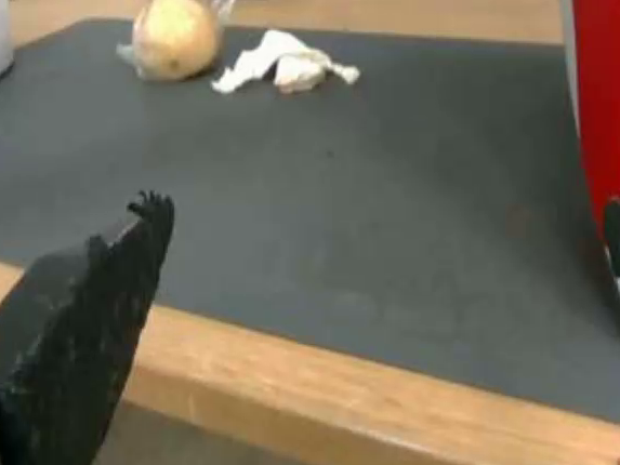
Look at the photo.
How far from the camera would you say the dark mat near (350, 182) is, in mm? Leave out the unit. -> 353
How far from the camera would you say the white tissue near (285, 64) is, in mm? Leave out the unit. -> 475
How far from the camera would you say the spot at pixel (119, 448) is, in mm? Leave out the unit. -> 1224
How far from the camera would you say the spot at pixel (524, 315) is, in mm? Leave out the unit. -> 249
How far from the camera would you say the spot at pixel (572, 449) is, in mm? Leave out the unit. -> 201
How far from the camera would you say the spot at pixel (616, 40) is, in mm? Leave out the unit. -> 212
